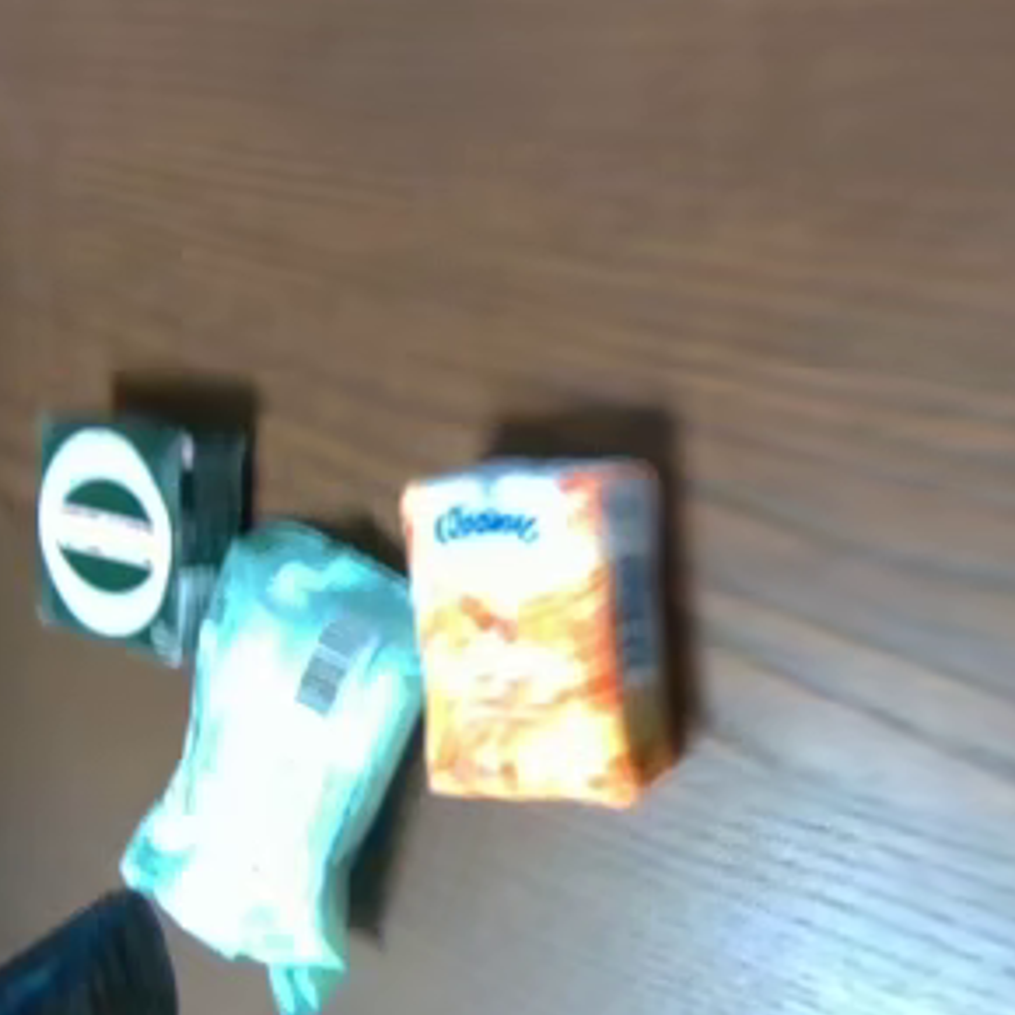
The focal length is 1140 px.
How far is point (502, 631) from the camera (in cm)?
24.7
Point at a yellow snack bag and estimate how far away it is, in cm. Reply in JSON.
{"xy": [533, 533], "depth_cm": 24.2}
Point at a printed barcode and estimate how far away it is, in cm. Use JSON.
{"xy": [344, 635], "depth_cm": 28.0}
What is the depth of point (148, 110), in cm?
32.8
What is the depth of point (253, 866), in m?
0.290
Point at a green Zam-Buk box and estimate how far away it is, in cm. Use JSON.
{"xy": [145, 481], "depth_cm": 30.6}
